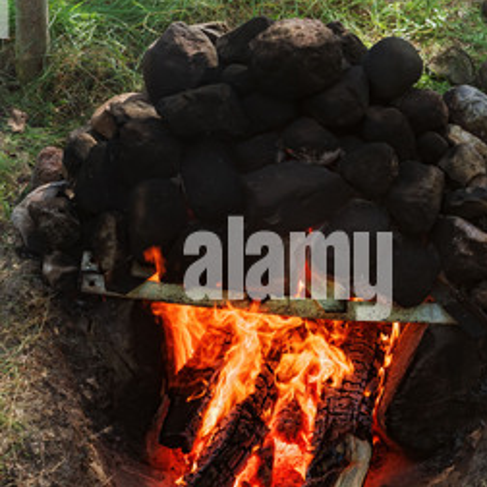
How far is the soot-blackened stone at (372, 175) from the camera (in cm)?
306.1
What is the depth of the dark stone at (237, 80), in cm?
309.8
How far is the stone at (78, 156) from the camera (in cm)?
327.6
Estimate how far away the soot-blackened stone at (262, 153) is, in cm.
314.1
